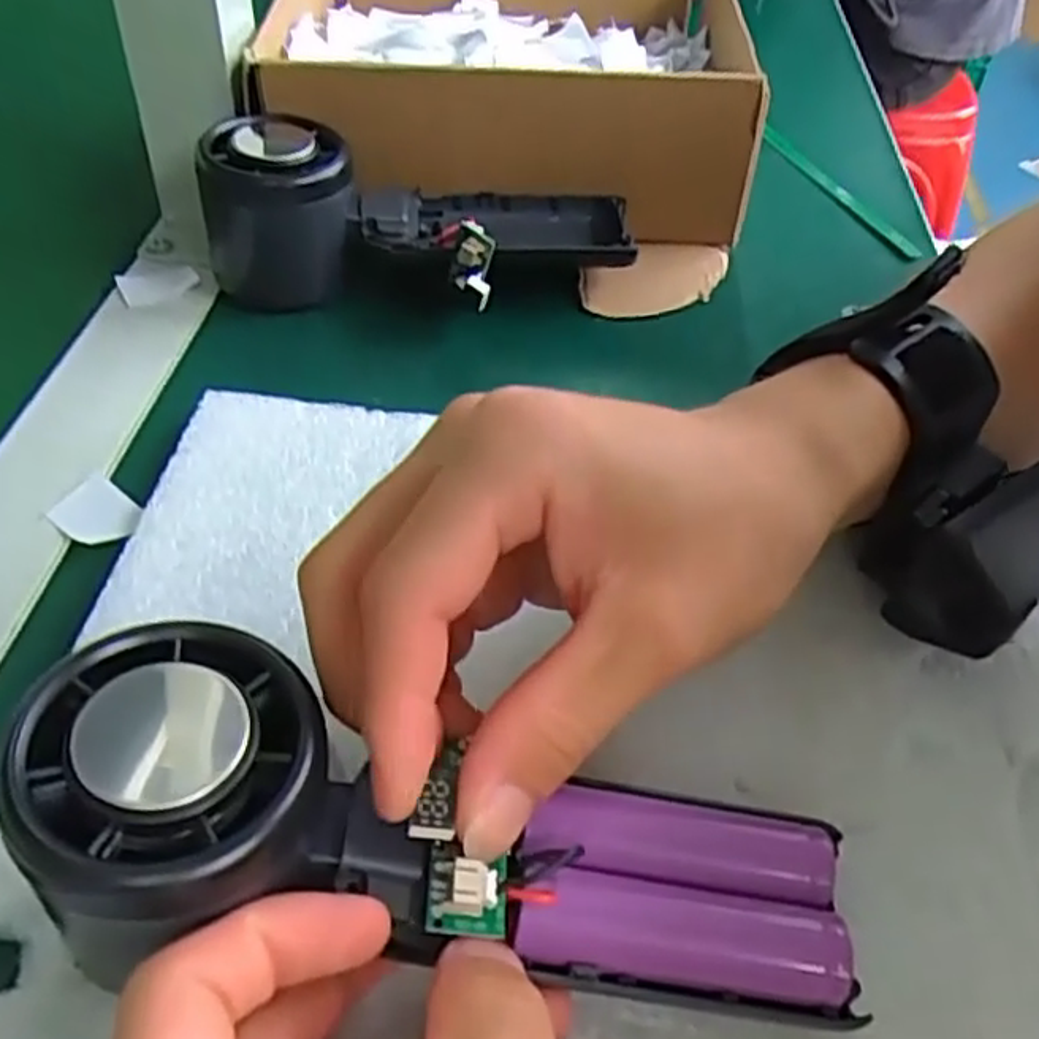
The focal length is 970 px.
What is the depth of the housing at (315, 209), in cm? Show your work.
Edge pixels: (203, 212), (624, 212)
Real size ≈ 16.2 cm
Size in the image = 624 − 203 = 421 px
Distance = focal length × real size / size in the image = 970 × 16.2 / 421 = 37.3 cm
